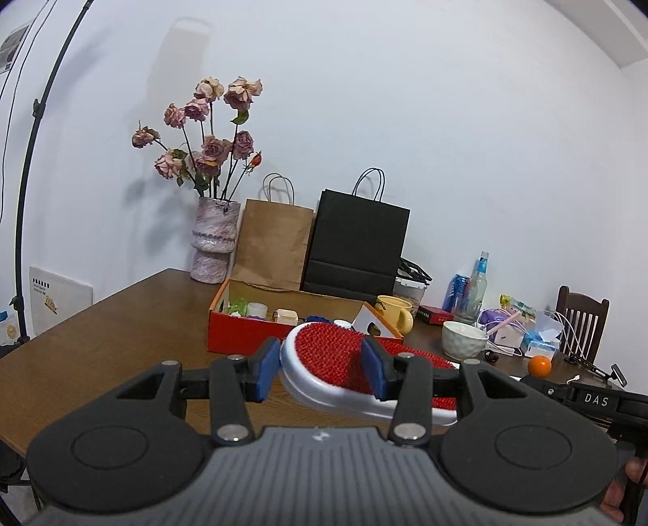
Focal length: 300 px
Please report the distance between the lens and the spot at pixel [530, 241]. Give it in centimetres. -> Approximately 99.2 centimetres.
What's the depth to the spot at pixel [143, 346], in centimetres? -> 40.1 centimetres or so.
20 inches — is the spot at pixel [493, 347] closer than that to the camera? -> no
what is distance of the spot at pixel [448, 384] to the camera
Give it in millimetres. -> The camera is 97 millimetres from the spot at pixel [448, 384].
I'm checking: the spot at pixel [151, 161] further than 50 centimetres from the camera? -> yes
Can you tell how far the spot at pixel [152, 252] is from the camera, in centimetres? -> The camera is 90.8 centimetres from the spot at pixel [152, 252].
